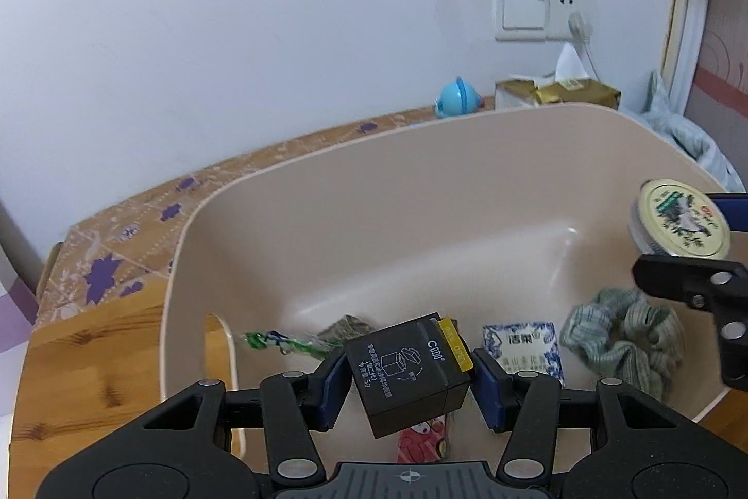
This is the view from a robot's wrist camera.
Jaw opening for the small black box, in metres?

0.039 metres

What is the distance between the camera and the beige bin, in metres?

0.290 metres

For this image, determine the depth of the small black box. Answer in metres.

0.125 metres

